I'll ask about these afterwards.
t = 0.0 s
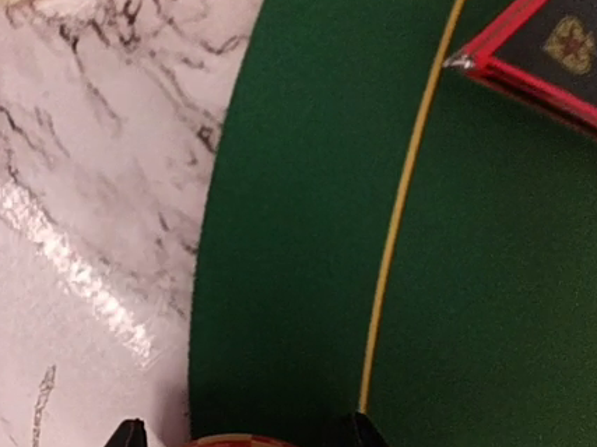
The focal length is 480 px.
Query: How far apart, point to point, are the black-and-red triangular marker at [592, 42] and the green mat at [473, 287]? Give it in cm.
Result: around 6.0cm
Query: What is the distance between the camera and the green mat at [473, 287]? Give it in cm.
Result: around 9.8cm
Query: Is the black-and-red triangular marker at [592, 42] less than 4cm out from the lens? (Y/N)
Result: N
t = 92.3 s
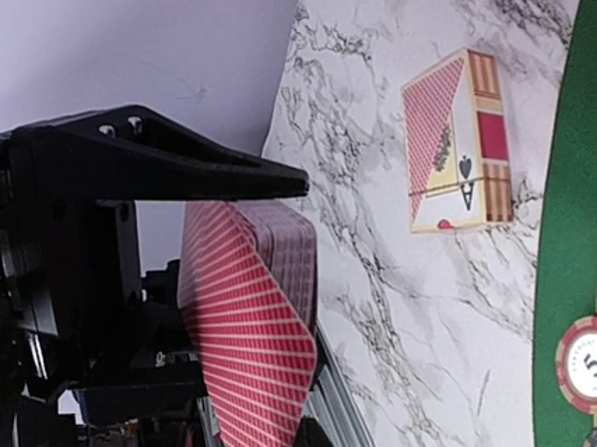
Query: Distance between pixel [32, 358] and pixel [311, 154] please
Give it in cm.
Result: around 34.9cm
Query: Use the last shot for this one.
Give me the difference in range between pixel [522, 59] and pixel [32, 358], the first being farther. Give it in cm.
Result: around 6.8cm
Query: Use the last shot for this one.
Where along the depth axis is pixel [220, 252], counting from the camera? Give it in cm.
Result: around 13.7cm
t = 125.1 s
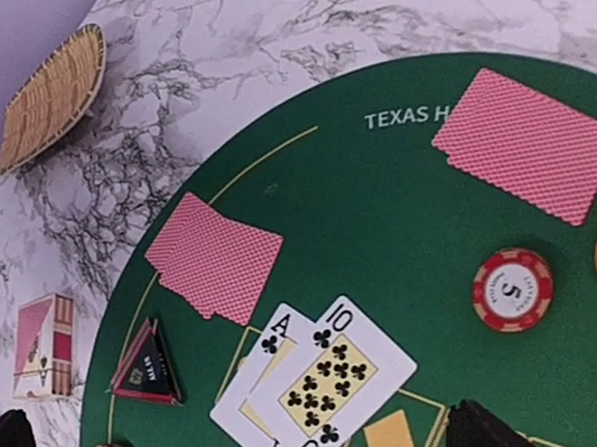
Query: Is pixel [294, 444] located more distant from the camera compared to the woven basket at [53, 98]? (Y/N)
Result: N
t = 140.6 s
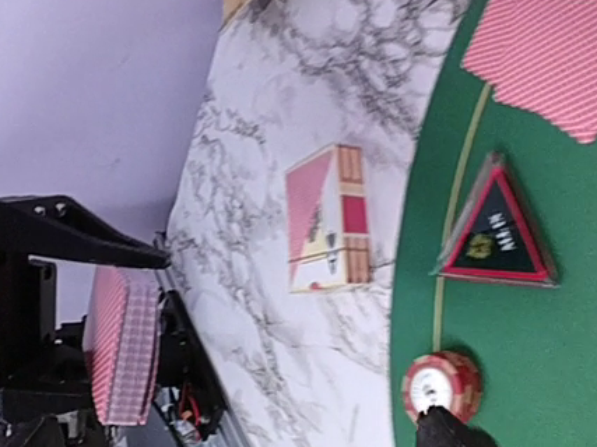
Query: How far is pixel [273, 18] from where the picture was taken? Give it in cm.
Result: around 42.8cm
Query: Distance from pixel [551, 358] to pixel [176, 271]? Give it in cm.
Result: around 48.8cm
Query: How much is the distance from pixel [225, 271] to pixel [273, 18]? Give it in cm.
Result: around 25.1cm
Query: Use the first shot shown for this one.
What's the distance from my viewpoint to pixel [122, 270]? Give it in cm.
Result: around 9.5cm
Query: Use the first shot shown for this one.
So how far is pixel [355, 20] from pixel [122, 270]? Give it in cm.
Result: around 7.0cm
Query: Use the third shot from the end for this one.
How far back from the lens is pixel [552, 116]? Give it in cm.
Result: around 20.3cm
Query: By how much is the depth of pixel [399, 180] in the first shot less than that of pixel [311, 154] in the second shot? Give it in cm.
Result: 36.8cm
